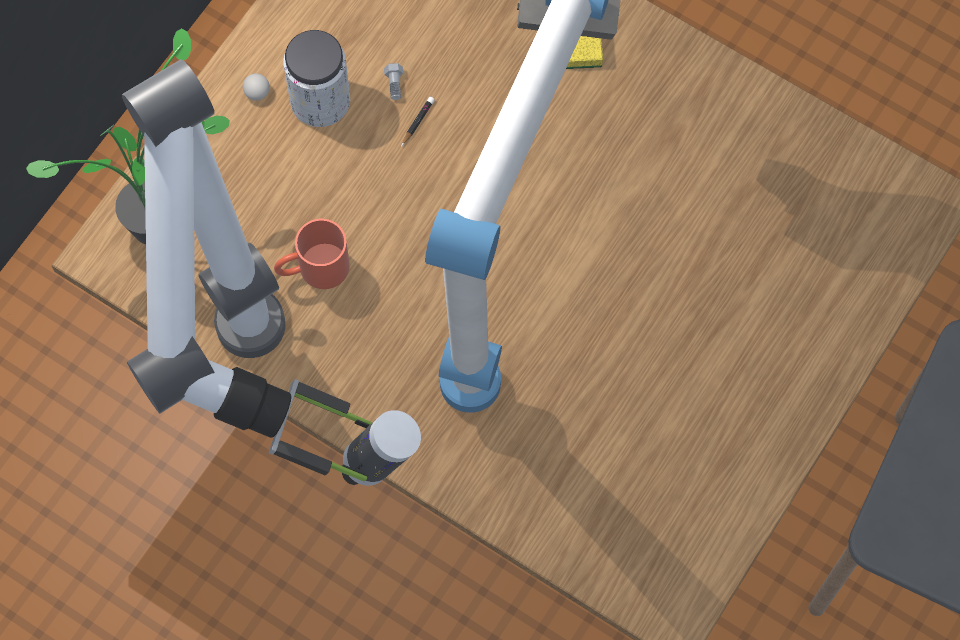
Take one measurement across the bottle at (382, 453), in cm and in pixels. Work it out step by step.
Real size ≈ 5.9 cm
Edges: (363, 432), (395, 467)
Apparent size = √((395 − 363)² + (467 − 432)²) = 47 px
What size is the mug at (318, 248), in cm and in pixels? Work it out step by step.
Real size ≈ 9.5 cm
Edges: (307, 282), (328, 220)
Apparent size = √((328 − 307)² + (282 − 220)²) = 65 px
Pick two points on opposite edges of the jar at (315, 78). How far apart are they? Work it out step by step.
Real size ≈ 8.6 cm
Edges: (287, 82), (347, 74)
Apparent size = √((347 − 287)² + (82 − 74)²) = 61 px
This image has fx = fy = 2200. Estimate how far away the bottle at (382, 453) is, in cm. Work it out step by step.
Depth = focal length × real size / apparent size = 2200 × 5.9 / 47 = 276.2 cm
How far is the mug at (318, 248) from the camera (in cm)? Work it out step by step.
Depth = focal length × real size / apparent size = 2200 × 9.5 / 65 = 321.5 cm
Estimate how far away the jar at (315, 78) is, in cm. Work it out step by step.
Depth = focal length × real size / apparent size = 2200 × 8.6 / 61 = 310.2 cm
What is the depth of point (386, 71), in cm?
327.9
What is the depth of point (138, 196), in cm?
314.4
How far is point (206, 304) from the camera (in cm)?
317.1
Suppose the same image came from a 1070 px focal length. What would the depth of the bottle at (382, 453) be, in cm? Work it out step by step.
Depth = focal length × real size / apparent size = 1070 × 5.9 / 47 = 134.3 cm
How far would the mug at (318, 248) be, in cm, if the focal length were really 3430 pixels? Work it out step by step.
Depth = focal length × real size / apparent size = 3430 × 9.5 / 65 = 501.3 cm
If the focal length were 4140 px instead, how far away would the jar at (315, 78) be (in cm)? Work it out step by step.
Depth = focal length × real size / apparent size = 4140 × 8.6 / 61 = 583.7 cm
